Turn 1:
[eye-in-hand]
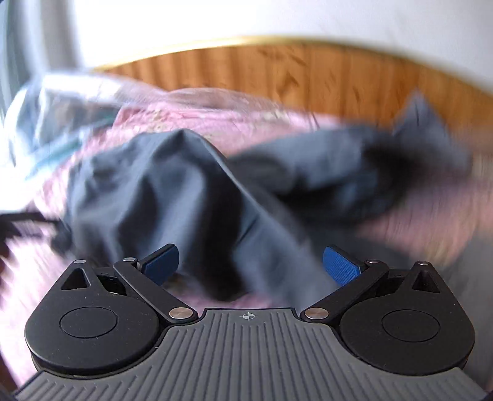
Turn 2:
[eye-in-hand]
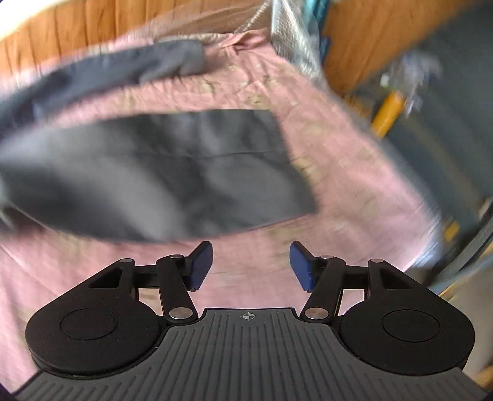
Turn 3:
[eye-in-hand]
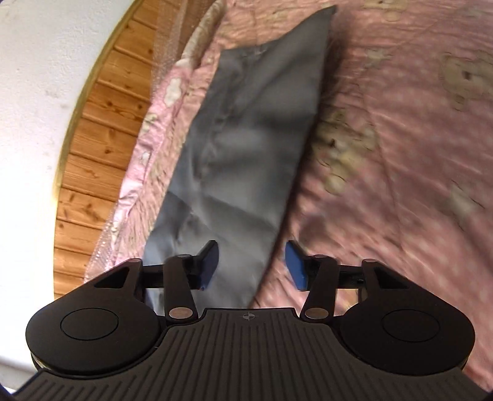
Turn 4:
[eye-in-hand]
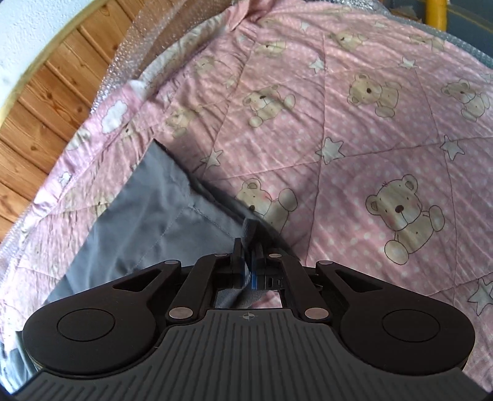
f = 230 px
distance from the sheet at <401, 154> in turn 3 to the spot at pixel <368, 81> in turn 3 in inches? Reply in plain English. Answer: It comes to 2.8 in.
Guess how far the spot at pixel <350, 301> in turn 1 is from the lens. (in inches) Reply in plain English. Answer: About 2.6 in.
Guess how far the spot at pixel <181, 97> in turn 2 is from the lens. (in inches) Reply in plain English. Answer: The spot at pixel <181, 97> in turn 2 sits about 16.4 in away.
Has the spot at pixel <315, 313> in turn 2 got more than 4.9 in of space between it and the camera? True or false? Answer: False.
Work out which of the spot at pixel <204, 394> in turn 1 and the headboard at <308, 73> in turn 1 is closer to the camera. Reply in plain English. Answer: Should be the spot at pixel <204, 394> in turn 1.
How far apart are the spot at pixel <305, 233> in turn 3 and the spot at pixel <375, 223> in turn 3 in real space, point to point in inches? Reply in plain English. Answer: My estimate is 2.3 in.
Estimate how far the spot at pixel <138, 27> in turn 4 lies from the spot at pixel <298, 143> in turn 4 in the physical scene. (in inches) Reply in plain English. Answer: Estimated: 16.1 in.
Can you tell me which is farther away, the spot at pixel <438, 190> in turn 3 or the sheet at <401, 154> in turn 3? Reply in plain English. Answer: The sheet at <401, 154> in turn 3 is the more distant one.
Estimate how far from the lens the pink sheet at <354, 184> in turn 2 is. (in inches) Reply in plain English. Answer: 14.3 in from the camera.
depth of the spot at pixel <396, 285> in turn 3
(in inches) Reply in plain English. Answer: Looks like 2.8 in.
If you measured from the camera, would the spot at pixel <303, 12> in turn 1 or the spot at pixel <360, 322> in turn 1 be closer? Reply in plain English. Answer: That would be the spot at pixel <360, 322> in turn 1.
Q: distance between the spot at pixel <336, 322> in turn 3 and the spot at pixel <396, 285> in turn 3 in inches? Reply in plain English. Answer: Estimated: 1.3 in.
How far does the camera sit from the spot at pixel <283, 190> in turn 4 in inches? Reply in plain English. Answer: About 7.4 in from the camera.
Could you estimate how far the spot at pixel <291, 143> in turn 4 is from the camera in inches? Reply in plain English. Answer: About 8.0 in from the camera.
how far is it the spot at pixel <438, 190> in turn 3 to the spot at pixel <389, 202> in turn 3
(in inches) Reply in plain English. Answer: roughly 1.4 in
